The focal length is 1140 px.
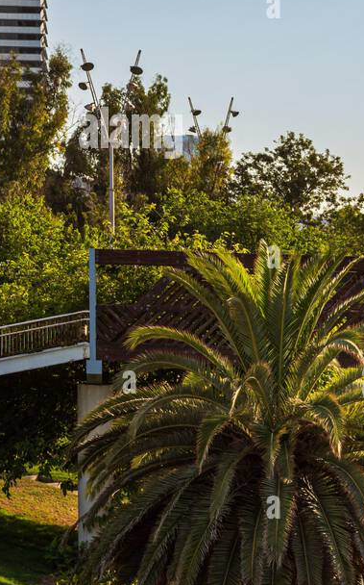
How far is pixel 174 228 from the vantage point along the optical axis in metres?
48.5

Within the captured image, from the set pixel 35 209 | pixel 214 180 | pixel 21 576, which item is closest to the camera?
pixel 21 576

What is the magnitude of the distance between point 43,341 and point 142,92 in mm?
33619

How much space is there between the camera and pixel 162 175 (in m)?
61.4

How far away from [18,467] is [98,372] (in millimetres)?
5877

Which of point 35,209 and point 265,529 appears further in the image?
point 35,209

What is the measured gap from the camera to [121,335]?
1150 inches

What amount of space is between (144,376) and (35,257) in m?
14.8

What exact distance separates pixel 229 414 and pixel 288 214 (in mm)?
37756

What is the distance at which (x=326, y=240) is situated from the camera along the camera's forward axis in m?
49.1

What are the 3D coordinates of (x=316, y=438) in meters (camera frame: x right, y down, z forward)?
(2.15, 2.32, 18.77)

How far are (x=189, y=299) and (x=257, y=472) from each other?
1005 centimetres

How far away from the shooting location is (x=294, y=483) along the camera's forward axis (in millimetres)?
18183

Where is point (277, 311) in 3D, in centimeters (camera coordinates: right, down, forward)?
(154, 29, 1871)

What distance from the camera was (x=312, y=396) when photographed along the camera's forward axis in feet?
60.3

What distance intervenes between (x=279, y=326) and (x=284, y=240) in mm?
26199

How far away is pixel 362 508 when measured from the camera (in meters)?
17.3

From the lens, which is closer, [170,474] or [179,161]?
[170,474]

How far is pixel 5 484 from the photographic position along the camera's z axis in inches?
1361

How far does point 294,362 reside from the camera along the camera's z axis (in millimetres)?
18774

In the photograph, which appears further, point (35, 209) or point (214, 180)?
point (214, 180)

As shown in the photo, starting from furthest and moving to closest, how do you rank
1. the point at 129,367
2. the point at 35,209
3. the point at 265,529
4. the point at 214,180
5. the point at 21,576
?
the point at 214,180
the point at 35,209
the point at 21,576
the point at 129,367
the point at 265,529

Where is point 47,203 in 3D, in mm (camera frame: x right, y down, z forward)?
(-8019, -5280, 67707)
